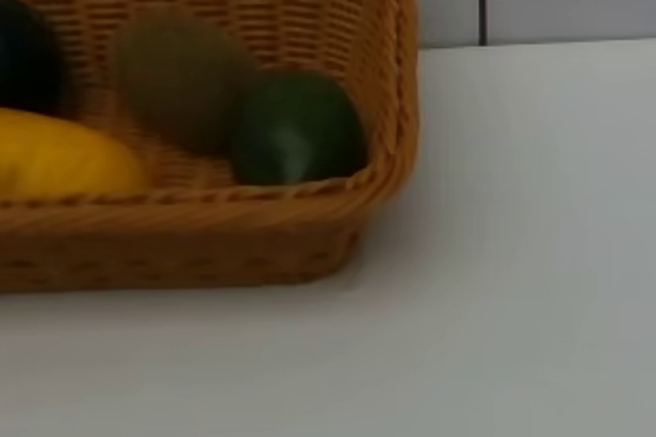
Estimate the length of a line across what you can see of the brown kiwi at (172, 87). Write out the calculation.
Physical size ≈ 5.2 cm
Opposite edges: (155, 132), (200, 20)
Size in the image = √((200 − 155)² + (132 − 20)²) = 121 px
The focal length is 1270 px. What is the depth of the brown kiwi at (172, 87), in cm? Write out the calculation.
Distance = focal length × physical size ÷ size in the image = 1270 × 5.2 ÷ 121 = 54.6 cm
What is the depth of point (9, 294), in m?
0.517
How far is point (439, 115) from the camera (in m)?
0.598
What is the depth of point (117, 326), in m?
0.504
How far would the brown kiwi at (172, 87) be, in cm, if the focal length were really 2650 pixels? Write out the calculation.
Distance = focal length × physical size ÷ size in the image = 2650 × 5.2 ÷ 121 = 113.9 cm
